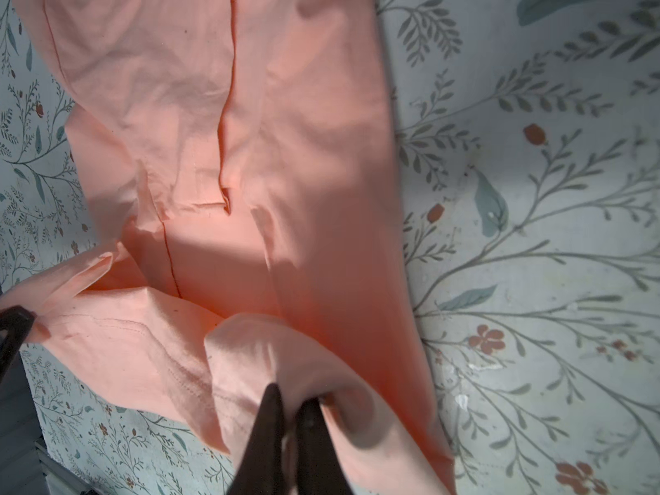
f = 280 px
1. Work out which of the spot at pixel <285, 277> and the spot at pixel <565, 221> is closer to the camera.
the spot at pixel <565, 221>
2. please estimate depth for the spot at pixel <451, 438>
7.1in
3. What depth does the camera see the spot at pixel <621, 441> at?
5.9in
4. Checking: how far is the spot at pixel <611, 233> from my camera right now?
5.3in
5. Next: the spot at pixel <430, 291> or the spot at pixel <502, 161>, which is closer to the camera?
the spot at pixel <502, 161>
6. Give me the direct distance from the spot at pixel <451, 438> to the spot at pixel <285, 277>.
5.3in
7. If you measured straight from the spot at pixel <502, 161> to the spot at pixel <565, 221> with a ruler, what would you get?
1.4in
